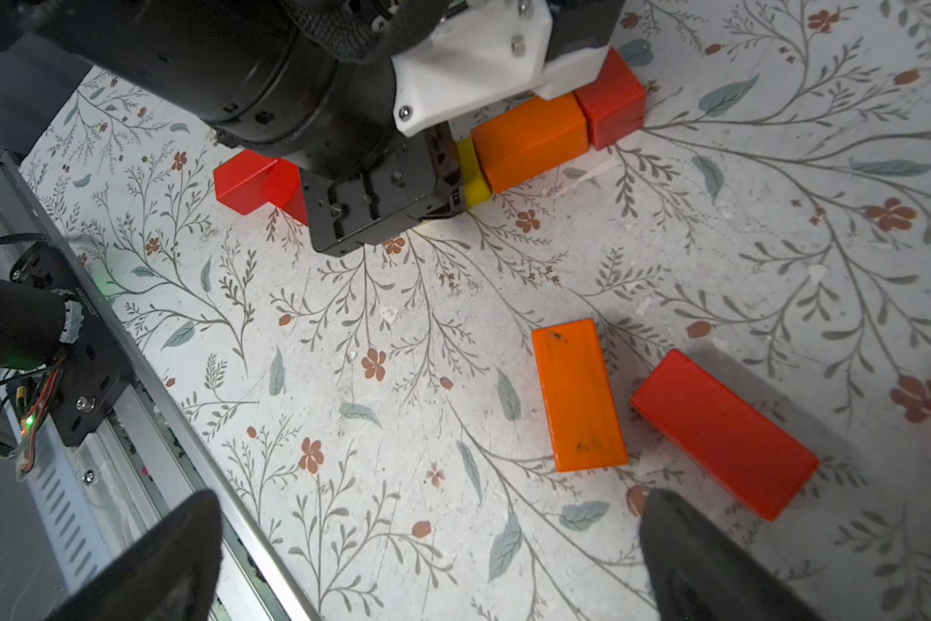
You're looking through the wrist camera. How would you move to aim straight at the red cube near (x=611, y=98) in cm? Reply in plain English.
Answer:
The offset is 9.0 cm to the right and 5.9 cm up.
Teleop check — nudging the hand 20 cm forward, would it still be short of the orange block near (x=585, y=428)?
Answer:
No.
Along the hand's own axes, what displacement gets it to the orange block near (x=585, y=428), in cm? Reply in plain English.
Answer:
The hand-frame displacement from the fingertips to the orange block near (x=585, y=428) is 6.3 cm to the right, 5.5 cm down and 7.9 cm forward.
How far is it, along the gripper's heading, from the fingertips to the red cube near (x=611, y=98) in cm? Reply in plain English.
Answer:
18.3 cm.
